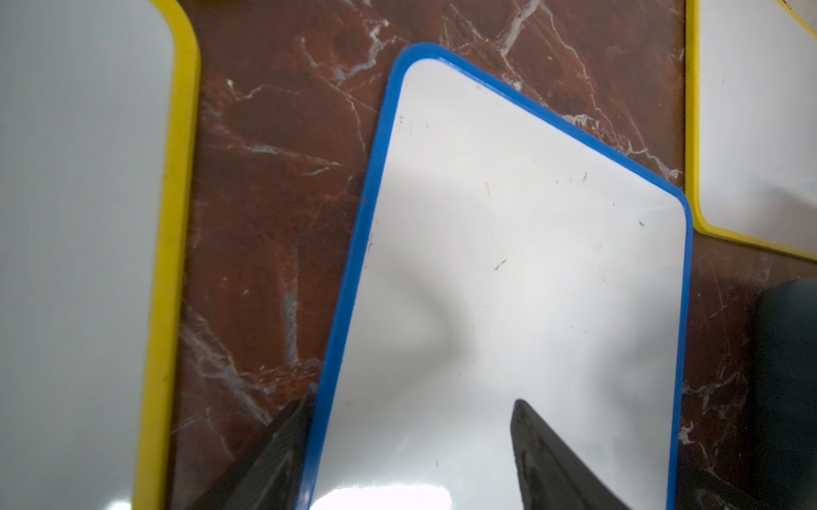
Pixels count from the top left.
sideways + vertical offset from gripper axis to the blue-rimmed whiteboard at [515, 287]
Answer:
Right: 0.050 m, up: 0.016 m.
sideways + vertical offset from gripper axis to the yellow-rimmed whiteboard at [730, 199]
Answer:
Right: 0.236 m, up: 0.028 m.
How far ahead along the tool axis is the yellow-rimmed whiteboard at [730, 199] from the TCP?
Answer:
About 0.139 m.
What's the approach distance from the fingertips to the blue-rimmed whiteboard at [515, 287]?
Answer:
About 0.048 m.
